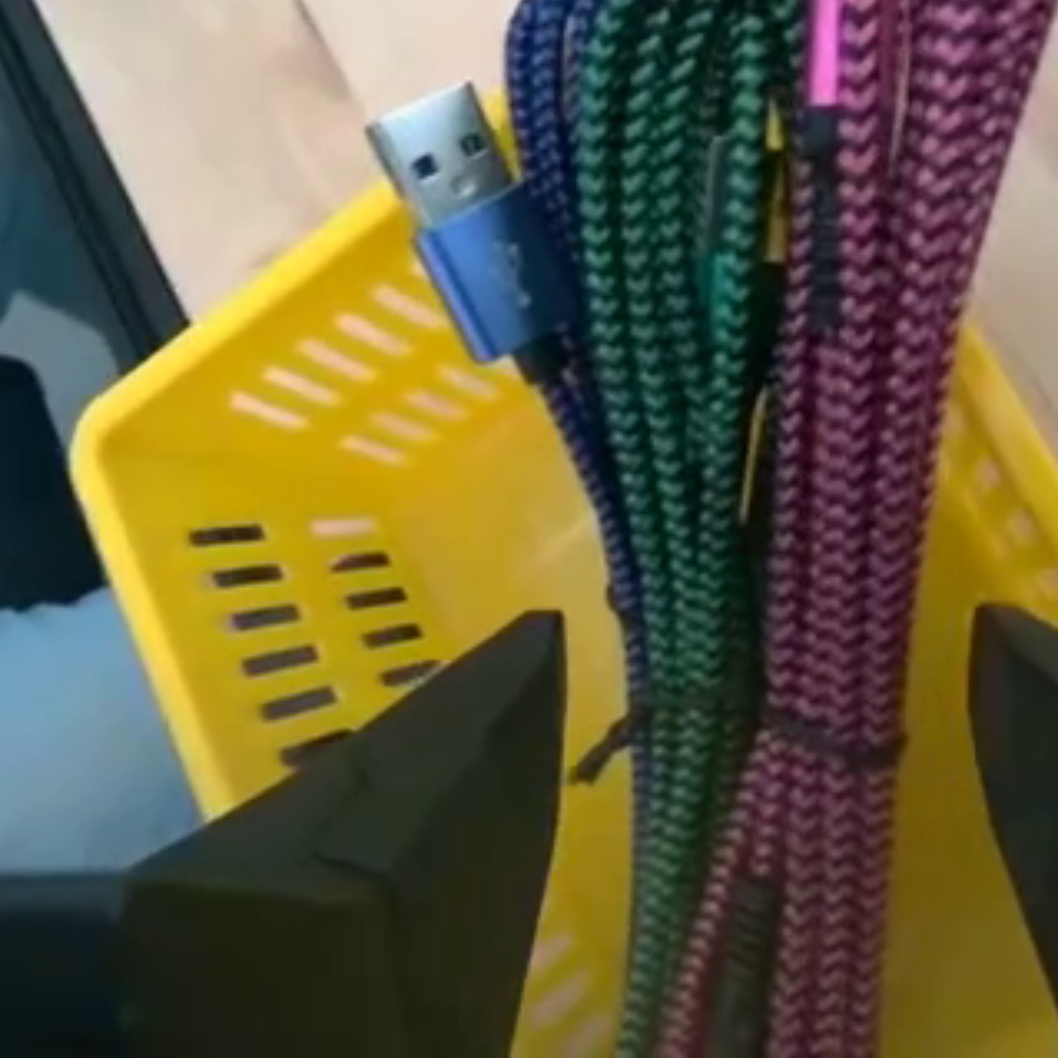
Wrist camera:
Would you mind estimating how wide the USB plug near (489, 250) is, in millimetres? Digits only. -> 14
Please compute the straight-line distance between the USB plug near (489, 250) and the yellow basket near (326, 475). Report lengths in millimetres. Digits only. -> 74
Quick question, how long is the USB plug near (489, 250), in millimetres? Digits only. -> 30
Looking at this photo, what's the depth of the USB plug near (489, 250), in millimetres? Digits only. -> 121
